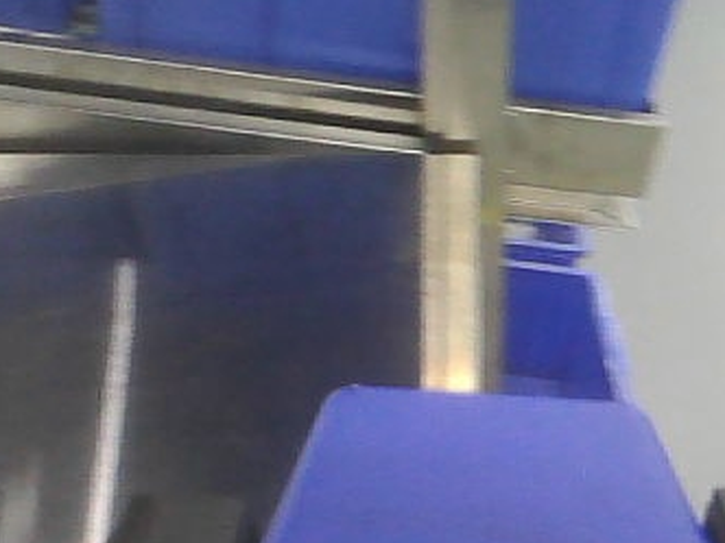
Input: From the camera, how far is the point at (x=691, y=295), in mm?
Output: 2149
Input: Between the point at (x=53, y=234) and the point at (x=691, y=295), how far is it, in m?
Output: 1.679
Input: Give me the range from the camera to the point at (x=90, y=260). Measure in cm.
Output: 67.6
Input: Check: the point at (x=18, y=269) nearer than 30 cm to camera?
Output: No
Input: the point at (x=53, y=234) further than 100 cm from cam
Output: No
